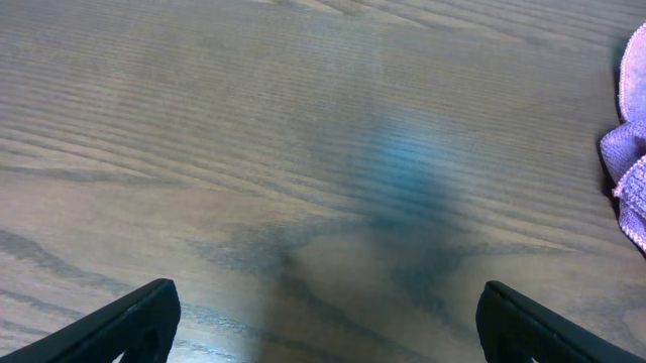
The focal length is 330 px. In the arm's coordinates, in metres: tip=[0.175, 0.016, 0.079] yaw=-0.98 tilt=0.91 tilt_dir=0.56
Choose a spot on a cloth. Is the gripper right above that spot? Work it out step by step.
Cloth: pixel (624, 141)
Spot straight below the gripper: (314, 319)
Gap right in the image ≈ 0.217 m
Gap up in the image ≈ 0.118 m
Image right, in the arm's axes = (cos(yaw), sin(yaw)) = (cos(-0.98), sin(-0.98)) = (0.557, -0.830)
Image up, in the arm's axes = (-sin(yaw), cos(yaw)) = (0.830, 0.557)
Move = gap right · image right + gap up · image up = 0.217 · (0.557, -0.830) + 0.118 · (0.830, 0.557) = (0.219, -0.114) m
Goal = tip + move = (0.175, 0.016) + (0.219, -0.114) = (0.394, -0.098) m
Length of the move = √(0.219² + (-0.114)²) = 0.247 m
Lined up (within 0.02 m)? 0.247 ≥ 0.02, so no
